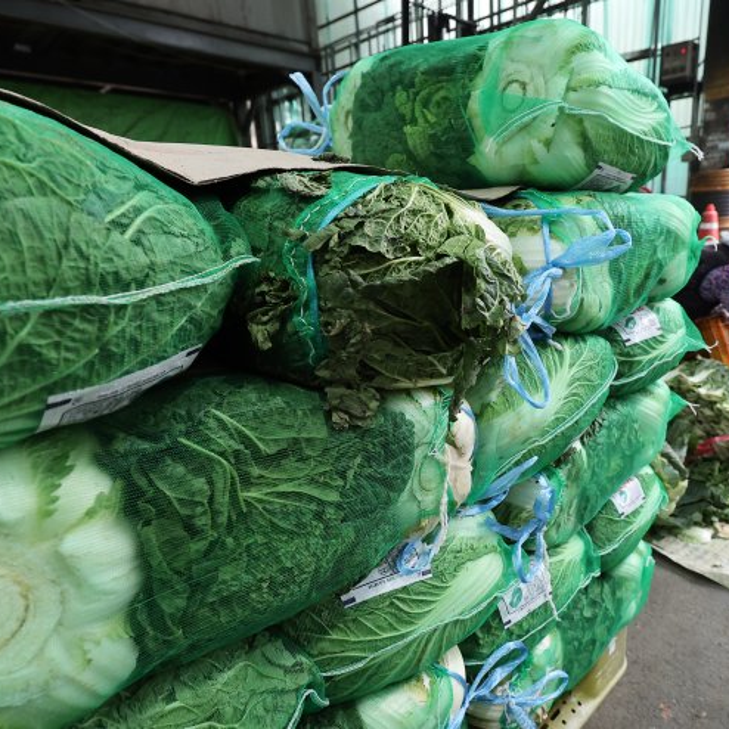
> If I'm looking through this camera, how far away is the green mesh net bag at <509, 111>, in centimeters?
122.3
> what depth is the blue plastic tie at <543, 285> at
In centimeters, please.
115.1
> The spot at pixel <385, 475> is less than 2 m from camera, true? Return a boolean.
true
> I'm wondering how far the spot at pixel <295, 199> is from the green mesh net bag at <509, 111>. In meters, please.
0.503
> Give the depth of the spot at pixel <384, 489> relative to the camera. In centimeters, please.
93.4
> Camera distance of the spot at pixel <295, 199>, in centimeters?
92.0
